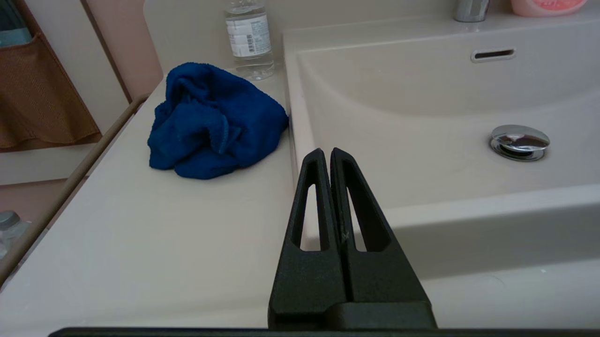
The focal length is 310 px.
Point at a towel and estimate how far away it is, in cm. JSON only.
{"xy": [213, 121], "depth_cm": 26.7}
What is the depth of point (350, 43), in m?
0.453
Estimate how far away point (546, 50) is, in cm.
45.6
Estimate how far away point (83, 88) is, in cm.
57.8
